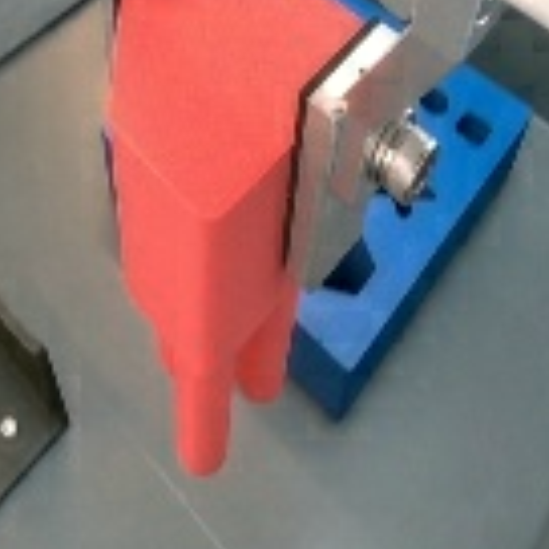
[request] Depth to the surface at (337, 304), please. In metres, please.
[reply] 0.400 m
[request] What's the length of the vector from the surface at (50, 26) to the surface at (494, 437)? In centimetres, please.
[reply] 47.1 cm
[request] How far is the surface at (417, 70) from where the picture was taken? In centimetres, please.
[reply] 10.5 cm
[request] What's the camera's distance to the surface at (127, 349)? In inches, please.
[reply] 17.1 in
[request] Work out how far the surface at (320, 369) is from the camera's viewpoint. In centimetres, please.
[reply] 40.0 cm
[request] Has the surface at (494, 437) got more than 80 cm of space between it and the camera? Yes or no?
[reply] no
